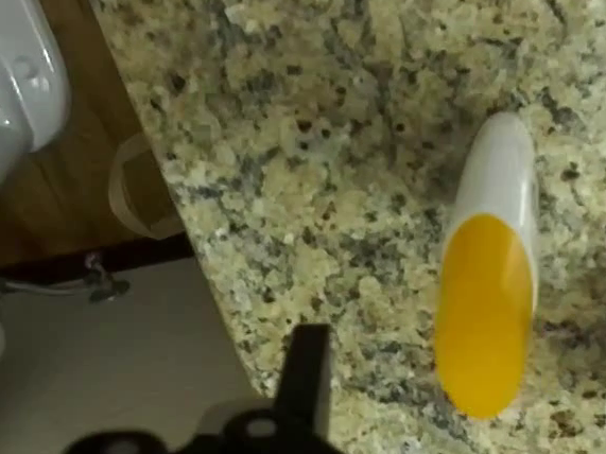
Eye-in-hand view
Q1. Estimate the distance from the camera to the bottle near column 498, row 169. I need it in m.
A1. 0.200 m

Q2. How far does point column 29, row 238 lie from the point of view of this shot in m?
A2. 1.485 m

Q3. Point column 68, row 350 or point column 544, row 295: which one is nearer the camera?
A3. point column 544, row 295

